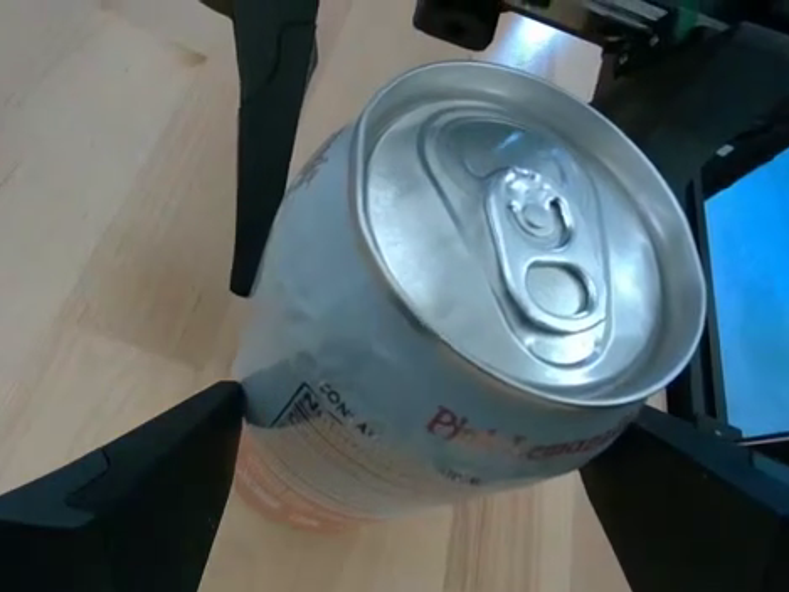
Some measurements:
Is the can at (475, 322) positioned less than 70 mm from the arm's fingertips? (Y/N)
Y
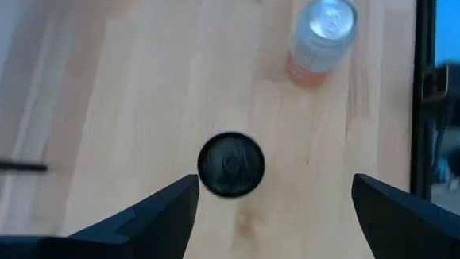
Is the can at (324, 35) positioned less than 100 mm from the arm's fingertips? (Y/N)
N
